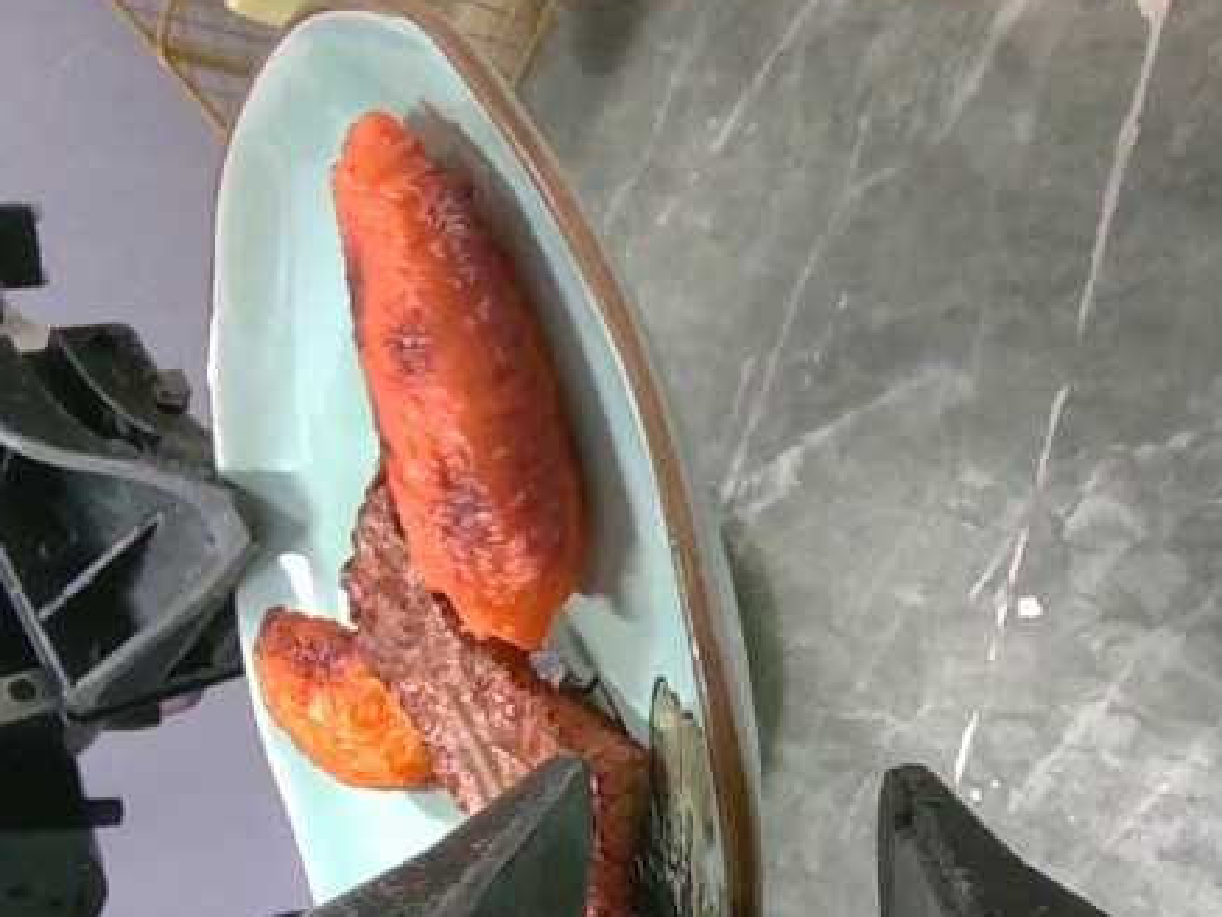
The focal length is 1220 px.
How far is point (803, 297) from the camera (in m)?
0.42
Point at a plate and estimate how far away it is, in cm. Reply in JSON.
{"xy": [370, 57], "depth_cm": 16.9}
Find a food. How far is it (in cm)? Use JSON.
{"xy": [451, 350], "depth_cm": 15.0}
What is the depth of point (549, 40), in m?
0.56
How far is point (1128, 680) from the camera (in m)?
0.32
